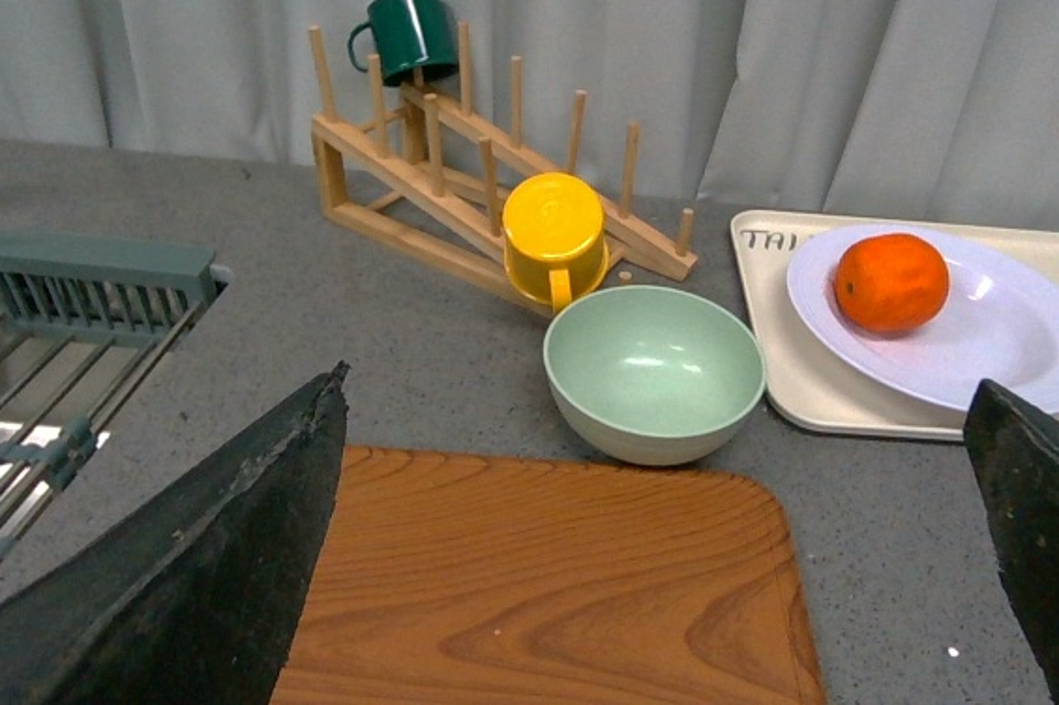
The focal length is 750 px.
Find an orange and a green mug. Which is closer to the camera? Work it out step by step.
Orange: pixel (891, 274), depth: about 53.7 cm
Green mug: pixel (407, 21), depth: about 65.7 cm
Comparison: 53.7 < 65.7
Closer: orange
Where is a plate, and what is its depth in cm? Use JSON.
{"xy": [1013, 329], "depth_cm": 59.8}
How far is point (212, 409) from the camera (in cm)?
48.7
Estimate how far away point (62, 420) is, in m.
0.537
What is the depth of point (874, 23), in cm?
65.3
